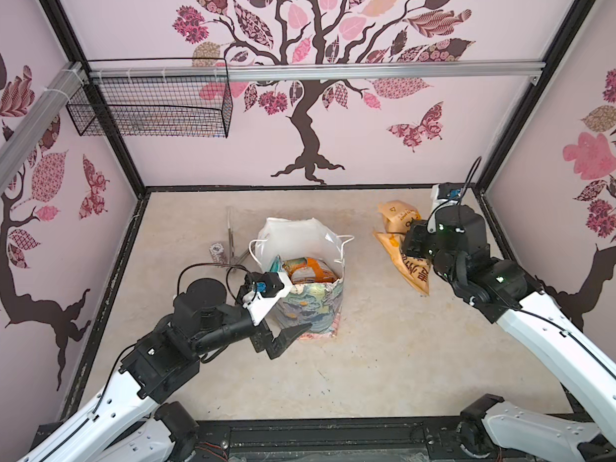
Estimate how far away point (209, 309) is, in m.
0.499
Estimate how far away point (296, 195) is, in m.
1.233
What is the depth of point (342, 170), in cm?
123.5
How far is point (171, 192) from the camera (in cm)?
125.0
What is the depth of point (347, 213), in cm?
116.6
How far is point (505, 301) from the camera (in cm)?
48.4
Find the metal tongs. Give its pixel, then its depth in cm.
(230, 234), 109.4 cm
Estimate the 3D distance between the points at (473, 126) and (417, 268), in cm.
64.9
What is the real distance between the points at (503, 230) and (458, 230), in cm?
77.8
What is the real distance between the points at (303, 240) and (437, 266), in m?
0.376
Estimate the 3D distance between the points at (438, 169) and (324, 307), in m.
0.728
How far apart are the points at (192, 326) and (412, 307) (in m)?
0.647
